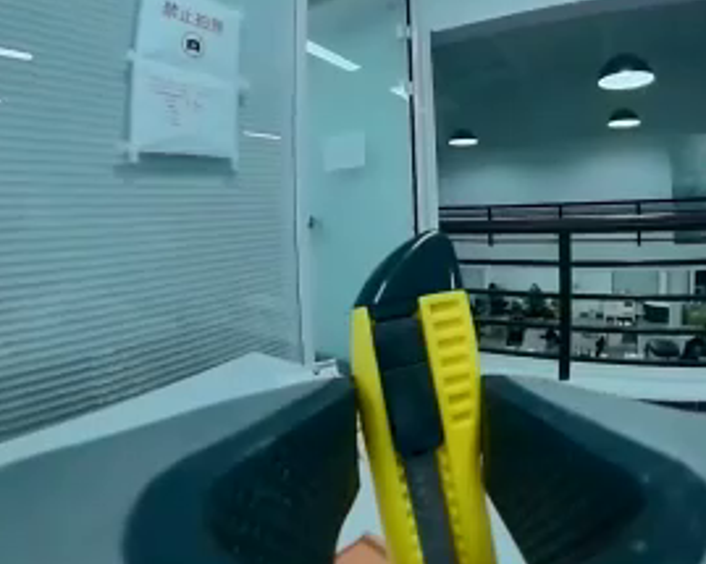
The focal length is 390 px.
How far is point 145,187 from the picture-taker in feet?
2.969

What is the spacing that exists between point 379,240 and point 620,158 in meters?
5.269

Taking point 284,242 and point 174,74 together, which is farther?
point 284,242

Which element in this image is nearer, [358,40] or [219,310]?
[219,310]

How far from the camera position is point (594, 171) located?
5332 millimetres

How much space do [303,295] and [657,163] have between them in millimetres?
6261

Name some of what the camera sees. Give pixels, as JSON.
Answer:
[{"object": "utility knife", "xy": [434, 528]}]

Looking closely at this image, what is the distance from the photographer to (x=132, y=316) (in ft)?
3.049

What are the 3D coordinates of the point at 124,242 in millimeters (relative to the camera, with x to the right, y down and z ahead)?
(-537, -73, 889)

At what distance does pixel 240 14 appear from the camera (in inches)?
38.98

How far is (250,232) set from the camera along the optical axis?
117.6 cm

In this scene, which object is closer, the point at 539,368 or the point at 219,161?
the point at 219,161

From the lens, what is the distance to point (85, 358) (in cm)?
84.9

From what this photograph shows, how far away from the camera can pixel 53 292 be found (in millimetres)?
777

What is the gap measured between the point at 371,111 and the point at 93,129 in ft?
4.871

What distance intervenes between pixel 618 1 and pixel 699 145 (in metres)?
6.091

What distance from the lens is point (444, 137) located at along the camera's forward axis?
5770 mm

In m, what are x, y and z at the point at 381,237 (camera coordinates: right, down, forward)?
(0.155, -0.240, 2.161)
